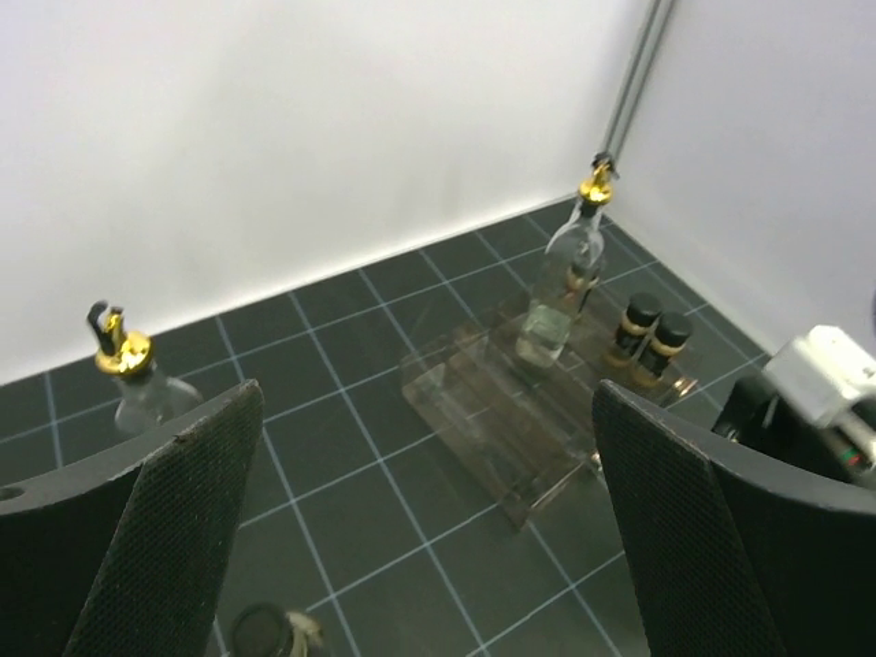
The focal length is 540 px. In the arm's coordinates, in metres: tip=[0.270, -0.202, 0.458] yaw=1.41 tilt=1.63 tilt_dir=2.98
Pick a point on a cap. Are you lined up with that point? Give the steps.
Cap: at (123, 355)
Spot straight below the gripper: below the picture
Error right in the picture ≈ -0.198 m
Error up in the picture ≈ 0.151 m
Picture right, in the arm's axes = (cos(yaw), sin(yaw)) = (cos(1.41), sin(1.41)) = (0.160, 0.987)
Picture up, in the arm's axes = (-sin(yaw), cos(yaw)) = (-0.987, 0.160)
Move = error right × picture right + error up × picture up = -0.198 × (0.160, 0.987) + 0.151 × (-0.987, 0.160) = (-0.181, -0.171) m
Goal = tip + move = (0.270, -0.202) + (-0.181, -0.171) = (0.089, -0.373) m
Distance to move = √((-0.181)² + (-0.171)²) = 0.249 m
Lined up (within 0.02 m)? 0.249 ≥ 0.02, so no
